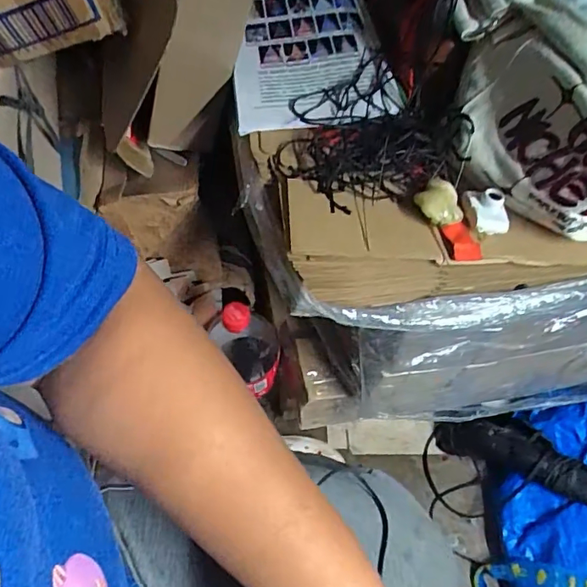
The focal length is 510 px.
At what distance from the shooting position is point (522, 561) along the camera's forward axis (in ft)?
2.213

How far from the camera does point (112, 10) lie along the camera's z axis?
1.449 ft

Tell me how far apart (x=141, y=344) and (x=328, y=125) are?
0.311 meters

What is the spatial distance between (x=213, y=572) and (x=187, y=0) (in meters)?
0.525

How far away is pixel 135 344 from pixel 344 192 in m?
0.262

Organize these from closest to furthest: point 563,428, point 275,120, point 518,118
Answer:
1. point 518,118
2. point 275,120
3. point 563,428

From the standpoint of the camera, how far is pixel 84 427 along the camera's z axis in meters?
0.237

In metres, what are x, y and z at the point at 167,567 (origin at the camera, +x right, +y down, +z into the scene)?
(-0.076, 0.165, 0.308)

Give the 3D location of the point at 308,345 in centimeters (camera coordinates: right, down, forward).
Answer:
(1.9, 6.6, 64.0)

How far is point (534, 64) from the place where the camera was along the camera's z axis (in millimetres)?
394

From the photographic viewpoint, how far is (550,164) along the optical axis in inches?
15.49

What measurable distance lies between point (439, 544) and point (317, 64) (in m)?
0.440

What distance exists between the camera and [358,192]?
0.442 meters

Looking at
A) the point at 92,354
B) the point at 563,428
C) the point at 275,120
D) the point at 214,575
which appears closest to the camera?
the point at 92,354

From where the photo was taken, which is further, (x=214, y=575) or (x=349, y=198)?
(x=349, y=198)

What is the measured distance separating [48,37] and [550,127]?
417 mm

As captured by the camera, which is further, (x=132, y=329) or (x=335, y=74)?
(x=335, y=74)

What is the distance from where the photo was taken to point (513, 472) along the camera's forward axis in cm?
71.7

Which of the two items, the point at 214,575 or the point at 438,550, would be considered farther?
the point at 438,550

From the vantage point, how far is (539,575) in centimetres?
65.2

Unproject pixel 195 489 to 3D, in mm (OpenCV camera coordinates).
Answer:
(-44, 88, 231)

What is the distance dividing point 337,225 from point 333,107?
0.419 ft

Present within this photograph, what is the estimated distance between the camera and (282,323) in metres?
0.662
